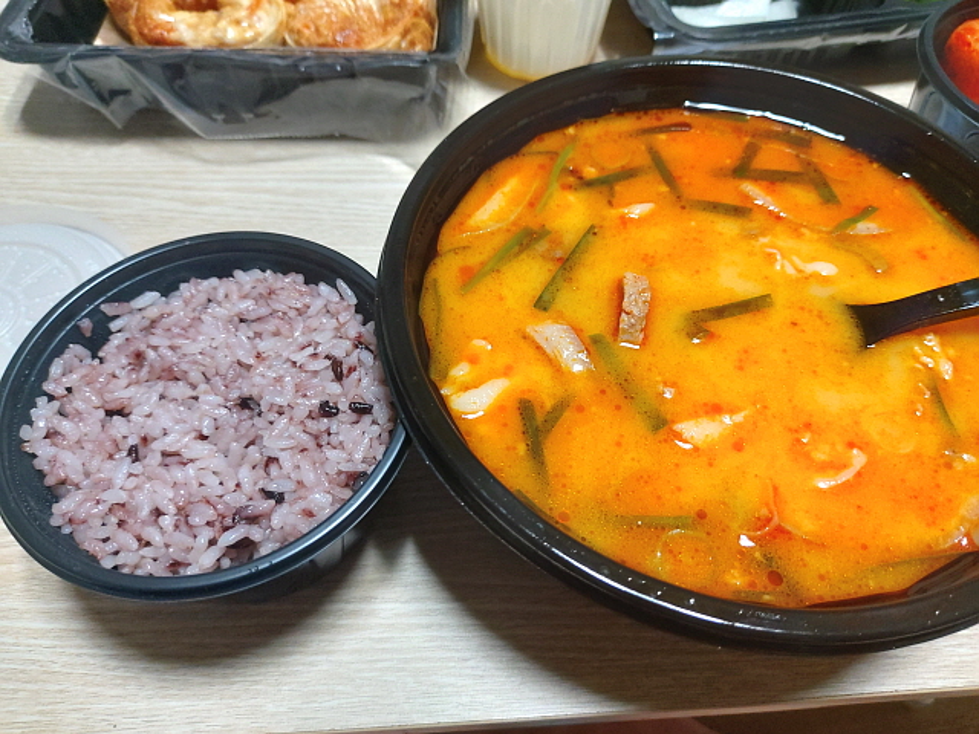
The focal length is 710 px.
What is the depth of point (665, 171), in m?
0.286
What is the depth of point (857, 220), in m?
0.273
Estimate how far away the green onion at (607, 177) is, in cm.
28.6
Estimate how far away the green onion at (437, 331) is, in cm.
24.7
